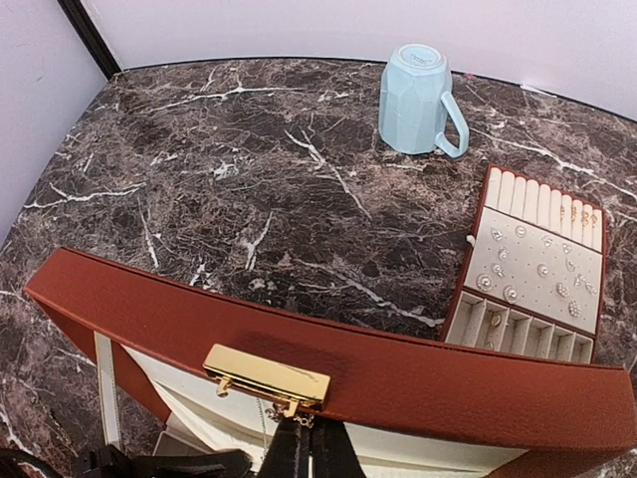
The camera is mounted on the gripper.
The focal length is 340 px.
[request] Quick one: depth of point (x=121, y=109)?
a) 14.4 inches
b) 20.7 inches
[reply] b
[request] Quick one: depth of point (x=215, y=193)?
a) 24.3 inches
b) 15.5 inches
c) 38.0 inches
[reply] b
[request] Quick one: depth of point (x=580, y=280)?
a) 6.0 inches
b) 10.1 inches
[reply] b
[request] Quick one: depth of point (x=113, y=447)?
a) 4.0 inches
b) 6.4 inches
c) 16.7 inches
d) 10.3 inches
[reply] b
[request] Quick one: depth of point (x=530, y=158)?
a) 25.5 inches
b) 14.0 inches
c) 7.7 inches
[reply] b
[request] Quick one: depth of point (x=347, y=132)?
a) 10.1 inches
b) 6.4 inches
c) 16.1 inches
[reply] c
